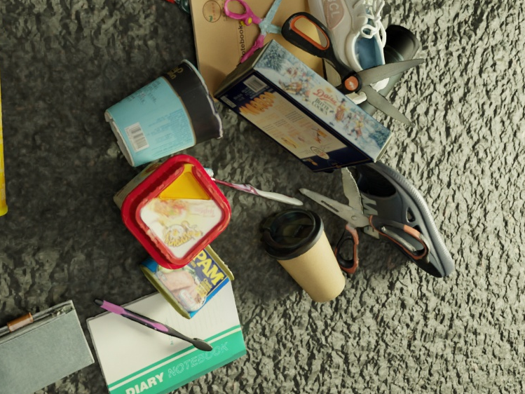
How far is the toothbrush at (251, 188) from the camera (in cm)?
92.4
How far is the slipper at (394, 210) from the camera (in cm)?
100.9
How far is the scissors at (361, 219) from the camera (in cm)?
96.4
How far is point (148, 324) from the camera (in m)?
0.864
